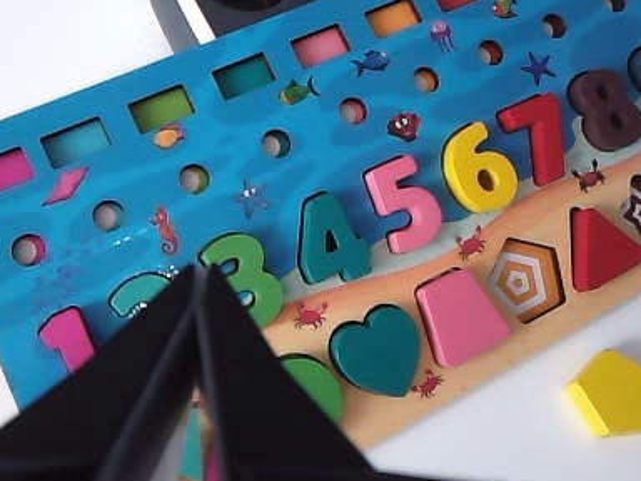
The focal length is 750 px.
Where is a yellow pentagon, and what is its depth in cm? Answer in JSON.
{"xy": [615, 389], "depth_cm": 31.4}
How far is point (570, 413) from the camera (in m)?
0.32
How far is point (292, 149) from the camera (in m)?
0.32
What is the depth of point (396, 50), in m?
0.34
